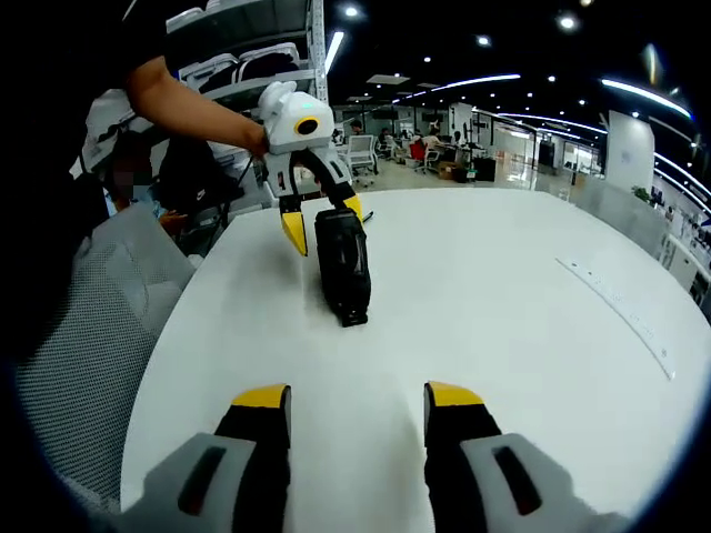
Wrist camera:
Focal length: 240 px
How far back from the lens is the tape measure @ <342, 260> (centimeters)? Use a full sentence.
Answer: In camera coordinates, the tape measure @ <342, 260> has a depth of 20.7 cm.
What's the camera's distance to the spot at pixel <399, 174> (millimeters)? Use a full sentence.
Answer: From the lens, the spot at pixel <399, 174> is about 4107 mm away.
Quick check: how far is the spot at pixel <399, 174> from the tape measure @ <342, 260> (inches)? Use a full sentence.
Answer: Between the spot at pixel <399, 174> and the tape measure @ <342, 260>, the distance is 172.4 in.
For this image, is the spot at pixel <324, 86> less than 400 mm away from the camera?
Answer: No.
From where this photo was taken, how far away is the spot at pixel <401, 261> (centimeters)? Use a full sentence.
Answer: From where the picture was taken, the spot at pixel <401, 261> is about 30.4 cm away.
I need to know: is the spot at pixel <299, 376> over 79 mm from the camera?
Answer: Yes.
